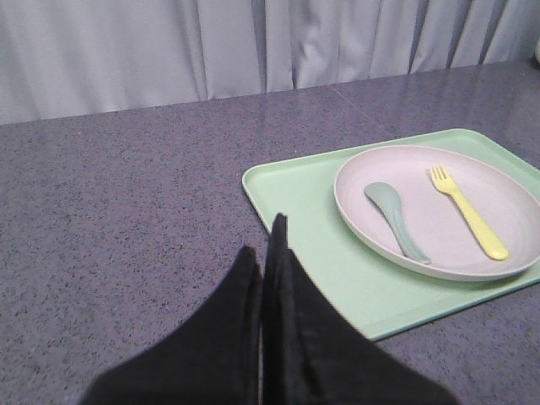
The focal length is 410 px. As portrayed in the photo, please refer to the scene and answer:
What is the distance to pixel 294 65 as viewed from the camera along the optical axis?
0.76m

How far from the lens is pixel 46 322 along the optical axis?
1.161 feet

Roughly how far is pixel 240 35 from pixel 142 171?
287 mm

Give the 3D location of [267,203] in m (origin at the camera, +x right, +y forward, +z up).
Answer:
(-0.004, 0.491, -0.024)

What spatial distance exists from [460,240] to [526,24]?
0.68m

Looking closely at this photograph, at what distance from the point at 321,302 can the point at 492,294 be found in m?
0.35

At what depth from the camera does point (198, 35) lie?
0.66 meters

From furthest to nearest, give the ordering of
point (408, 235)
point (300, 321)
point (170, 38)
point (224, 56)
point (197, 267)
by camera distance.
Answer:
point (224, 56) > point (170, 38) > point (408, 235) > point (197, 267) > point (300, 321)

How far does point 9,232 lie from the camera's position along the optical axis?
44.0cm

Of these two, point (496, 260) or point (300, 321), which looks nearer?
point (300, 321)

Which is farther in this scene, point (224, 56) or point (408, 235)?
point (224, 56)

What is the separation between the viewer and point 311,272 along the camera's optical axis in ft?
1.33

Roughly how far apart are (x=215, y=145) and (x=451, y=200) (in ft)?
1.06

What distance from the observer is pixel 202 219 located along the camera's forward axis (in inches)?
18.35

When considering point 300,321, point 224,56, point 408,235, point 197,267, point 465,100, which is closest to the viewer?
point 300,321

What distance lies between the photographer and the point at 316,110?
27.68 inches

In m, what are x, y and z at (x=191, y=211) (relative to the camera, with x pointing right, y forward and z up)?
(-0.092, 0.477, -0.032)

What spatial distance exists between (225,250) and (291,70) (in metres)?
0.43

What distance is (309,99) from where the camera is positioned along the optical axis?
736 millimetres

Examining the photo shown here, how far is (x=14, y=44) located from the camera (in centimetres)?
57.5

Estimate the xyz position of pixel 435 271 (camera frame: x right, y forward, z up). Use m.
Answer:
(0.148, 0.373, -0.078)

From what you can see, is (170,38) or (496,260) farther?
(170,38)

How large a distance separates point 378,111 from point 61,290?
0.54m
